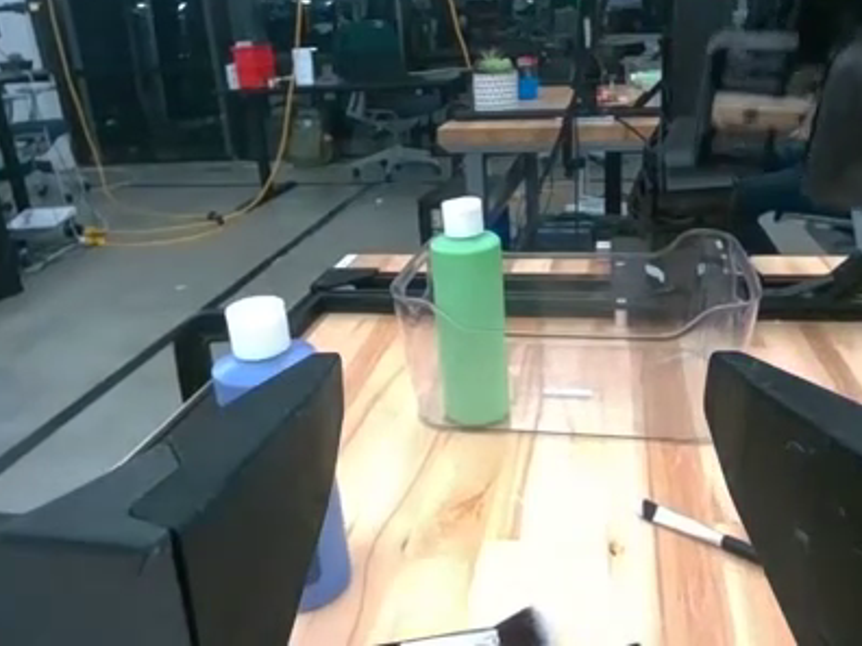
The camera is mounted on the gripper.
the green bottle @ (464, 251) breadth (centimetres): 4.5
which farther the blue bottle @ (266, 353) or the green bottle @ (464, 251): green bottle
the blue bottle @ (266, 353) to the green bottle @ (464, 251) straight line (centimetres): 17.3
